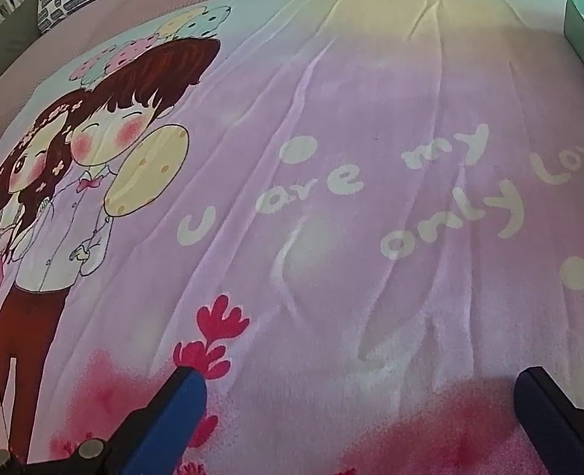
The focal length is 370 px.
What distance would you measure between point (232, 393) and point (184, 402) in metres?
0.03

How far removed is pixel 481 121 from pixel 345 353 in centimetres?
12.3

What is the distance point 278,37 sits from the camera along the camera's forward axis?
24.2 cm

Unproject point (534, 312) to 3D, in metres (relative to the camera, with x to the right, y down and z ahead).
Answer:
(0.082, 0.025, 0.106)

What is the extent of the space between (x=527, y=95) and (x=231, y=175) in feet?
0.52

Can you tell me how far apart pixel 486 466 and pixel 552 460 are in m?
0.03

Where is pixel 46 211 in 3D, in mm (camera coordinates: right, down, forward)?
(-191, -23, 240)

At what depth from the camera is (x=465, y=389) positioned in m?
0.10

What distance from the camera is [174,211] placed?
7.33 inches

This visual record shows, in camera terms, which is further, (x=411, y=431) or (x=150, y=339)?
(x=150, y=339)

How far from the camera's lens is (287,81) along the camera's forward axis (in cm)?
20.9

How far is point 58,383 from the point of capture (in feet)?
0.51

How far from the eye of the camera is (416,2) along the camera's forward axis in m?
0.22

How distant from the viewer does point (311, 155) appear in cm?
17.5

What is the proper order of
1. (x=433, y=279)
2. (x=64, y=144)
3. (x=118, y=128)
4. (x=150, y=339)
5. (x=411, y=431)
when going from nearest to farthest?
(x=411, y=431), (x=433, y=279), (x=150, y=339), (x=118, y=128), (x=64, y=144)

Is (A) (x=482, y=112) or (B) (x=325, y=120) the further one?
(B) (x=325, y=120)

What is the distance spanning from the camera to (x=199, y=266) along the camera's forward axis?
16.2cm
